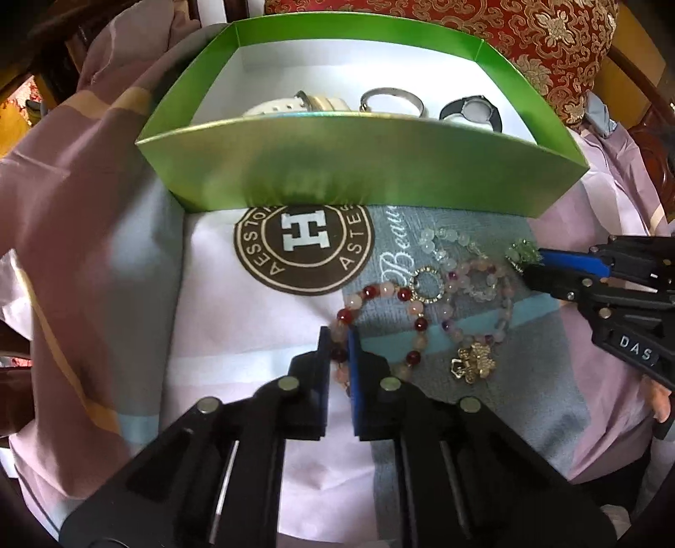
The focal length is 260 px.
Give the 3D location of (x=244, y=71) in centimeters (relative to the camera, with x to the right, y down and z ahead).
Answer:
(-10.1, -21.6, 21.0)

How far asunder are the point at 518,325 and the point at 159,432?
22.2cm

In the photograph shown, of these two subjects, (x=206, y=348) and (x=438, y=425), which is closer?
(x=438, y=425)

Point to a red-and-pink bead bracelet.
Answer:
[382,292]

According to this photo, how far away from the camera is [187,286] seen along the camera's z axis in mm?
132

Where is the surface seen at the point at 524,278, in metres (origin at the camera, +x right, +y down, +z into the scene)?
(0.125, 0.007, 0.140)

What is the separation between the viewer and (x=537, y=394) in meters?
0.11

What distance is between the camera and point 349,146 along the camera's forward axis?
11.1 centimetres

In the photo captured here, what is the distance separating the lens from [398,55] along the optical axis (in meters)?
0.21

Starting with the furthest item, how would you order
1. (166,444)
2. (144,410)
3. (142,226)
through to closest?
(142,226) > (144,410) > (166,444)

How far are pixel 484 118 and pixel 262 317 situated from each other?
0.26 meters

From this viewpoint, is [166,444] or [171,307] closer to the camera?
[166,444]

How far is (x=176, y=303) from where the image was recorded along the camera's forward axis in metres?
0.13

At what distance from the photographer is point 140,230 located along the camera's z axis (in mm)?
119

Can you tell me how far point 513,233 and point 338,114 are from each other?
14.9cm

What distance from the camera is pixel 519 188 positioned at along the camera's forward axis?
0.13 meters

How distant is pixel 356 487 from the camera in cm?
9.4

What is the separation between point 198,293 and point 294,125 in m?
0.10

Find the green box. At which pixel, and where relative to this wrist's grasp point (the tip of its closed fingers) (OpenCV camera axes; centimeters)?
[359, 160], offset (1.1, -8.8, -1.0)
